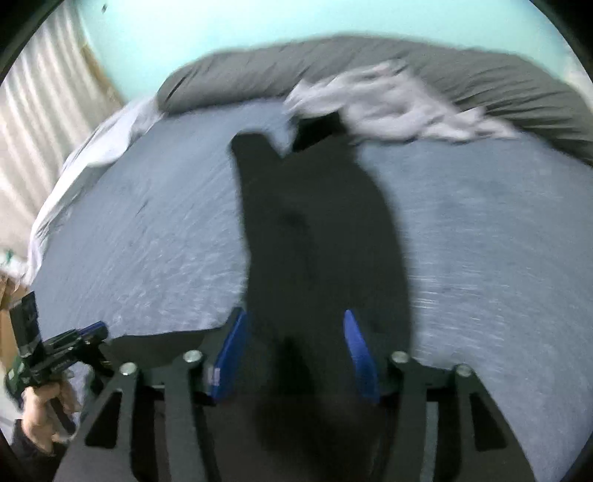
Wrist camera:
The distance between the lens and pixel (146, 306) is 0.259 meters.
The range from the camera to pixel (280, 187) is 0.312 meters.
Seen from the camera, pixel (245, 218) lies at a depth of 0.304 meters.
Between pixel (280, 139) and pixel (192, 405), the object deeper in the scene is pixel (280, 139).
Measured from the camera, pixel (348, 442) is 0.140 meters away.
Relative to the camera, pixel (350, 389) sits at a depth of 0.163 meters.
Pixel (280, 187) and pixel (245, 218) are 0.066 meters apart.
